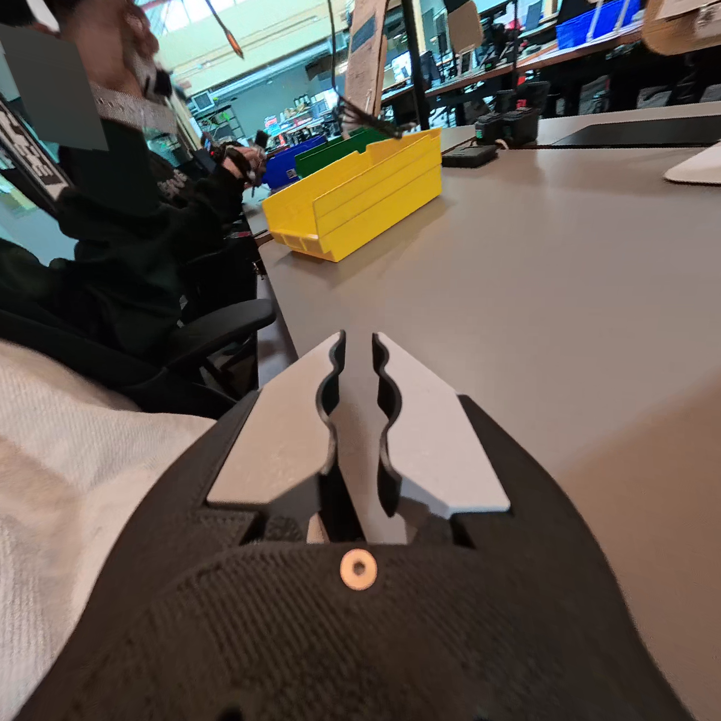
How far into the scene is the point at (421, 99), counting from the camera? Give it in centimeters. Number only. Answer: 145.6
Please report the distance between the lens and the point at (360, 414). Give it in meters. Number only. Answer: 0.256
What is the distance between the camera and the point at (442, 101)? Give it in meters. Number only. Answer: 2.628
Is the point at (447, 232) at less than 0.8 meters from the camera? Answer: yes
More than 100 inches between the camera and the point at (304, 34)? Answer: yes
